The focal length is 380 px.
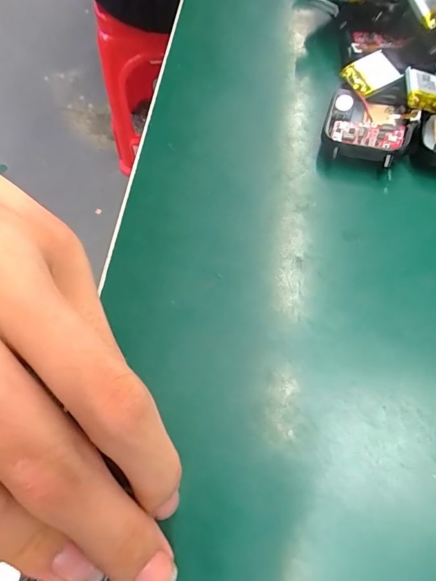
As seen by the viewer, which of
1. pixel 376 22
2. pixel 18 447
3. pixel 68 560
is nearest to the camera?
pixel 18 447

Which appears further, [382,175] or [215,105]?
[215,105]

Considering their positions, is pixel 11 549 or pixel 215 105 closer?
pixel 11 549

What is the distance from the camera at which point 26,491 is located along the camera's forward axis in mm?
79

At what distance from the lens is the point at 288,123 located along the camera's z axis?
18.2 cm

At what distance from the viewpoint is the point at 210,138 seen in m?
0.186

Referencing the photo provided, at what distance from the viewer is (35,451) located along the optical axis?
7.8cm

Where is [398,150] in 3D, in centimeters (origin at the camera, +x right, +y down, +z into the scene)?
(7.5, -5.8, 15.7)

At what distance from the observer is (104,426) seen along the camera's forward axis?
3.11 inches

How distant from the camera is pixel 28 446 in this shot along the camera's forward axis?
78 mm

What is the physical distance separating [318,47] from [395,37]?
44mm

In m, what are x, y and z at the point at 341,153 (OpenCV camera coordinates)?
(0.054, -0.060, 0.167)

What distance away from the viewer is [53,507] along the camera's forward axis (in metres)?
0.081

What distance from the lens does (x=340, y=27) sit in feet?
0.684

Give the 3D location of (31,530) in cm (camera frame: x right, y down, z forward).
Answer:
(-4.5, 5.8, 9.2)

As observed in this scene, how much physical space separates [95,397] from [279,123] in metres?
0.156

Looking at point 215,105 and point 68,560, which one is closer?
point 68,560

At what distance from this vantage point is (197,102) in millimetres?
196

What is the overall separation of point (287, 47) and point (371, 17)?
0.142ft

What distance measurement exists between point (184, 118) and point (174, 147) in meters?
0.020

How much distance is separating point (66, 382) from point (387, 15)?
0.223 meters

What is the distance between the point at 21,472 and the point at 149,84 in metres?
1.252

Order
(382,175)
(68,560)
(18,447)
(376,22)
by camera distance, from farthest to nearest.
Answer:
1. (376,22)
2. (382,175)
3. (68,560)
4. (18,447)
